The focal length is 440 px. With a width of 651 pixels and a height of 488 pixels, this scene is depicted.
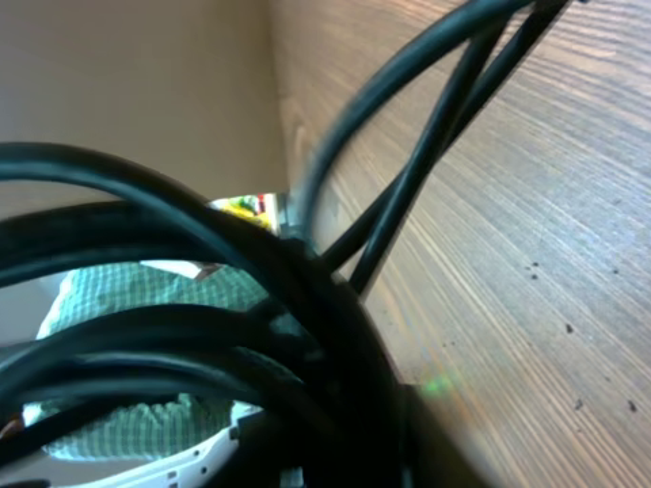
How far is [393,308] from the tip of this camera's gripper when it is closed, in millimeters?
343

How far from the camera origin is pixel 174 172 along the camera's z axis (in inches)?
32.66

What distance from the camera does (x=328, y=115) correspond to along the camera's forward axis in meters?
0.503

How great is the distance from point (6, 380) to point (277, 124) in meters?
0.783

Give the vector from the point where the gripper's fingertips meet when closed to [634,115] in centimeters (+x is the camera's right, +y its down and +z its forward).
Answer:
(9.8, -7.8, 4.6)

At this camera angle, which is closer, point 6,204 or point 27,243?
point 27,243

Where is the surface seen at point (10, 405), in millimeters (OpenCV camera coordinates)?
(-62, 32, 90)

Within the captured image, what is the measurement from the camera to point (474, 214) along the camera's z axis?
0.251 m

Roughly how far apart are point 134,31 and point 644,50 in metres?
0.728

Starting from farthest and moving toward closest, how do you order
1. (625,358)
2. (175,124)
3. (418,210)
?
(175,124) > (418,210) > (625,358)

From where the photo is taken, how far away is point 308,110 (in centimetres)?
58.5

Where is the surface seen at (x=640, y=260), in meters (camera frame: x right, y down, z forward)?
(0.113, 0.006, 0.150)

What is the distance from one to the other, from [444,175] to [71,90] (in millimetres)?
677

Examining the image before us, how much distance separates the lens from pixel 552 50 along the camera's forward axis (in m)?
0.167

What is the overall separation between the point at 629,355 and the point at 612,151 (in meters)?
0.080

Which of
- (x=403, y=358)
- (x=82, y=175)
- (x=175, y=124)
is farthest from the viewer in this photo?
(x=175, y=124)

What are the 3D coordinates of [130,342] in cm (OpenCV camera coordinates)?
(-3.7, 1.9, 8.7)

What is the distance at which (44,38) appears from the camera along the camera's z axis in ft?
2.182

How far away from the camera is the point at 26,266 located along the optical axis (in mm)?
82

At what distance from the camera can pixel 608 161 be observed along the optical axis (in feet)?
0.507

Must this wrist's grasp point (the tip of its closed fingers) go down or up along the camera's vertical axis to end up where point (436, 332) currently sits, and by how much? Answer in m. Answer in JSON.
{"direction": "down", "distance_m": 0.035}

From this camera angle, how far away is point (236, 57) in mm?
743

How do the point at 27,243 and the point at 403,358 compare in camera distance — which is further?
the point at 403,358

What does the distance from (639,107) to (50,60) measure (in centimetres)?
78.7

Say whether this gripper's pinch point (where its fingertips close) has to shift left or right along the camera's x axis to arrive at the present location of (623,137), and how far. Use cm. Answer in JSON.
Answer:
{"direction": "right", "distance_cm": 9.8}

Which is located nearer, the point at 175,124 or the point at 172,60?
the point at 172,60

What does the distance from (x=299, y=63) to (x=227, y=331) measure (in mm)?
559
